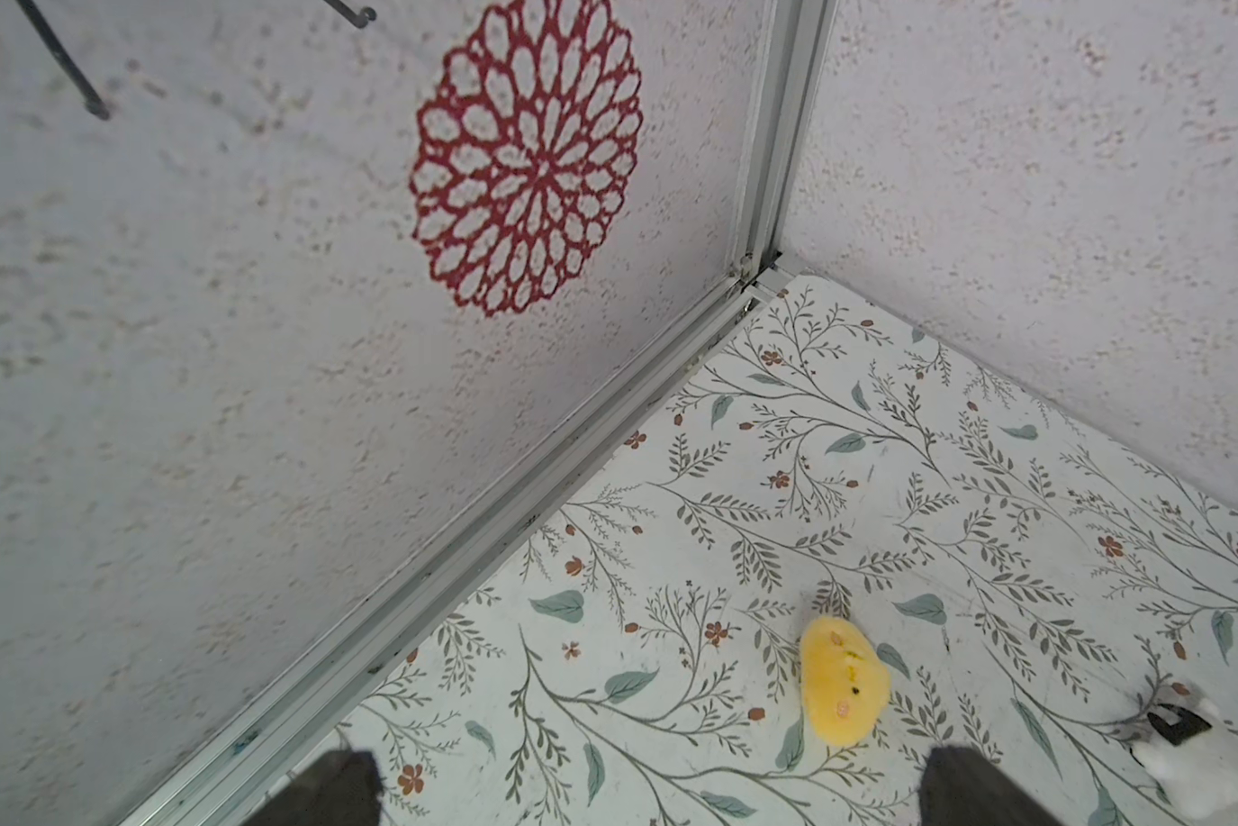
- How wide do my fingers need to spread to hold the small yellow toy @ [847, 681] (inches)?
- I'd estimate 2 in.
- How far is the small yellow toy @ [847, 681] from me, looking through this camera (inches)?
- Estimated at 13 in.
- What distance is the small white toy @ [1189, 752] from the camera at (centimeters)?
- Approximately 31 cm.
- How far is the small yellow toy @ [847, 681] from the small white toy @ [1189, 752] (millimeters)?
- Approximately 178 mm.
